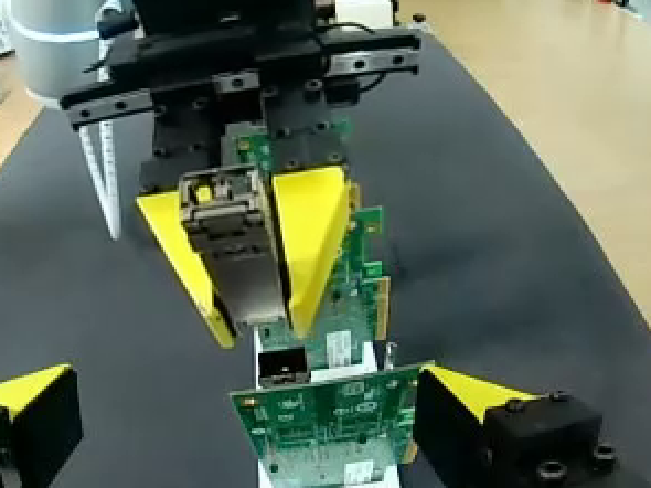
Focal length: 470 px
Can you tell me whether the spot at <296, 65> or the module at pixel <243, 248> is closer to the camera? module at pixel <243, 248>
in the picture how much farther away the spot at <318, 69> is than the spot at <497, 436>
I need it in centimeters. 8.2
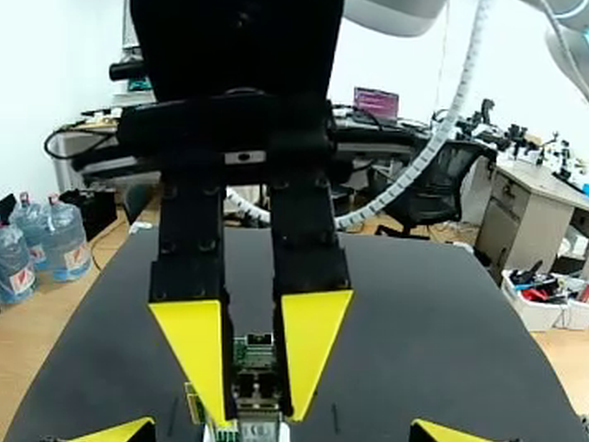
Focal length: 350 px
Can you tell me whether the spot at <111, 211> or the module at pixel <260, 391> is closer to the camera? module at pixel <260, 391>
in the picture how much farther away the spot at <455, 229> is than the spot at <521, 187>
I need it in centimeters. 108.0
